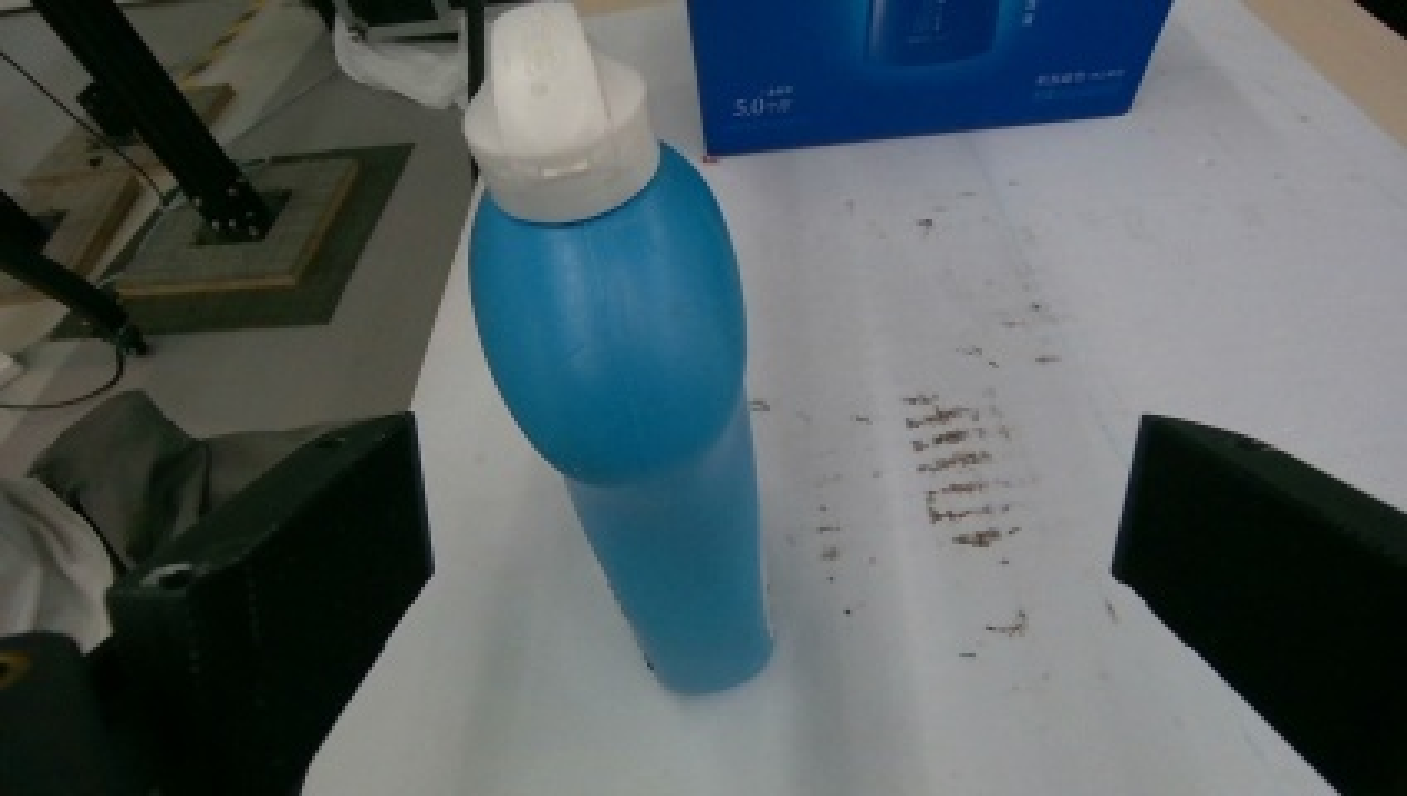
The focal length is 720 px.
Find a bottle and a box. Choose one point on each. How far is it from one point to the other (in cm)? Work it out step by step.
Bottle: pixel (642, 383), depth ≈ 12.8 cm
Box: pixel (920, 51), depth ≈ 38.4 cm
Difference in the image plane ≈ 22.3 cm
Depth difference = 38.4 − 12.8 = 25.6 cm
Straight-line distance = √(difference in the image plane² + depth difference²) = √(22.3² + 25.6²) = 34.0 cm
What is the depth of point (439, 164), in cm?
165.7
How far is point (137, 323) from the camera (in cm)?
143.7
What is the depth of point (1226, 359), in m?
0.300
